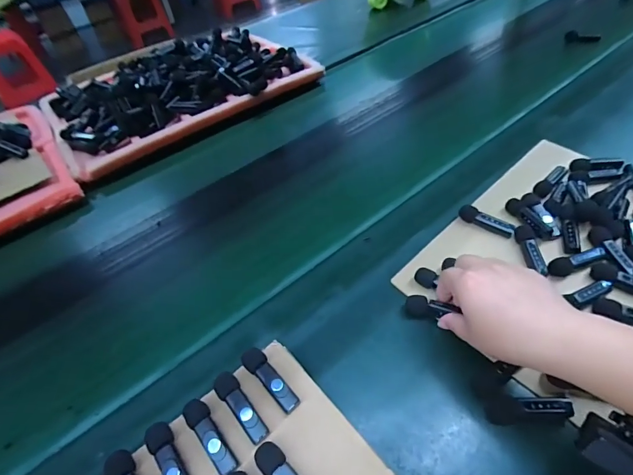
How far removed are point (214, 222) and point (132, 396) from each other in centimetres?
23.5

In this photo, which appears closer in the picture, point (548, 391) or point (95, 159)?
point (548, 391)

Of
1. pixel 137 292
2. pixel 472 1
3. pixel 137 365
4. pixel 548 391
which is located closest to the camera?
pixel 548 391

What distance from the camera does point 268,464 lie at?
10.81 inches

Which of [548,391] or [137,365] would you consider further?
[137,365]

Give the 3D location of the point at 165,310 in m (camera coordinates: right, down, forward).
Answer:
(-0.167, 0.081, 0.407)

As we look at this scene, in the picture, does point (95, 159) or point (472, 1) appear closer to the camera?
point (95, 159)

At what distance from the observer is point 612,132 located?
56.0cm

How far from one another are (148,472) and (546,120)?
26.58 inches

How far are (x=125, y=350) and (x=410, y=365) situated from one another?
0.957 ft

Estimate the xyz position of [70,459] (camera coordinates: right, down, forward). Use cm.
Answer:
(-21.5, 19.4, 32.1)

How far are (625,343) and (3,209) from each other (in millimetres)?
734

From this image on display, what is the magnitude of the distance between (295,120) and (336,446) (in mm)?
620

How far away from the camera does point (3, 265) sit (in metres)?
0.56

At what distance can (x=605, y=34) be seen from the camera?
2.495 ft

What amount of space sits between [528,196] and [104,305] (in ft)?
1.72

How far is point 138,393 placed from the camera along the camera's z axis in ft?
1.18

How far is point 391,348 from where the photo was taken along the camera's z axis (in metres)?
0.36

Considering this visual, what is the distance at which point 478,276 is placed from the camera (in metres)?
0.30

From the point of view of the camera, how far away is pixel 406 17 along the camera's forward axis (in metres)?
1.04

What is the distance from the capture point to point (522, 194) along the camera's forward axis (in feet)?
1.52

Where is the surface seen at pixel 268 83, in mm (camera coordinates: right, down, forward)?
(-90, -286, 683)

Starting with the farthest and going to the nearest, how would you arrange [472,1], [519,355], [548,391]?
[472,1]
[548,391]
[519,355]
